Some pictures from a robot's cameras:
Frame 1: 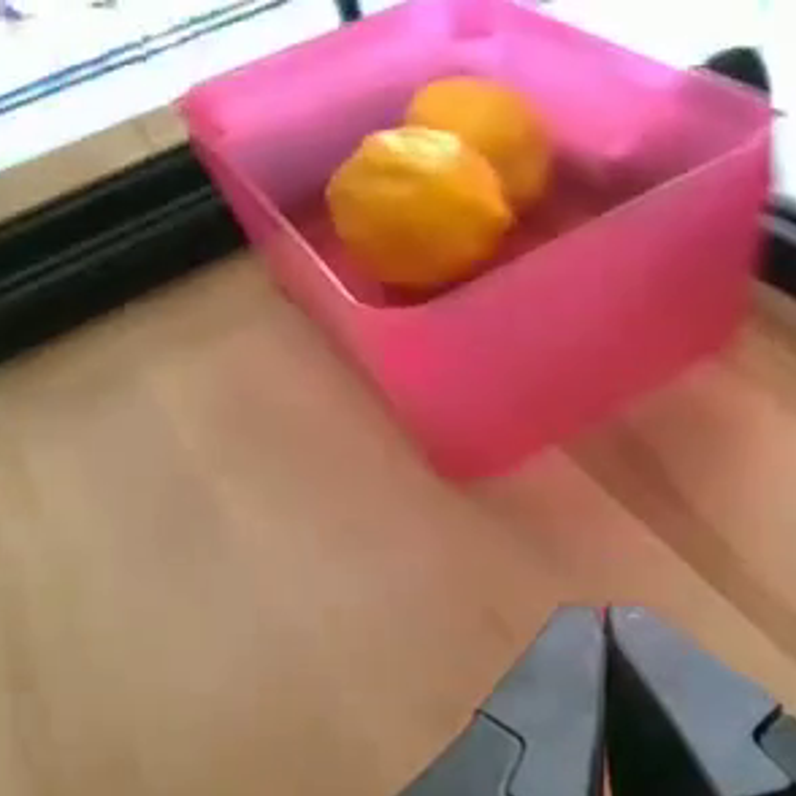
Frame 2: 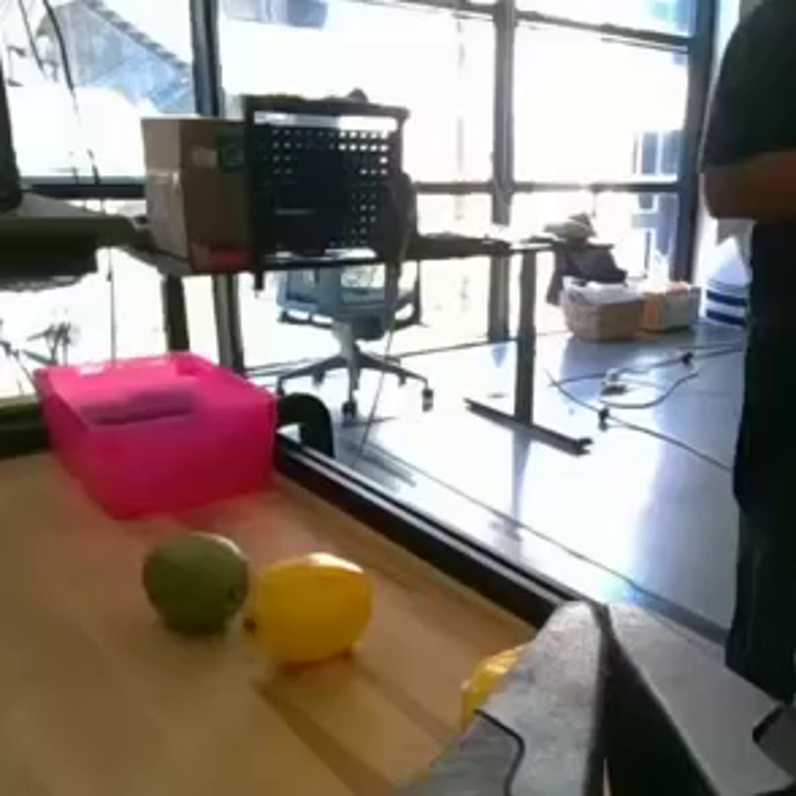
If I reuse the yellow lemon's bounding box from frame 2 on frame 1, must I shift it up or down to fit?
up

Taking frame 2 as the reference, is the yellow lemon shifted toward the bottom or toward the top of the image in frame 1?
toward the top

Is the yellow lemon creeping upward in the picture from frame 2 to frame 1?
yes

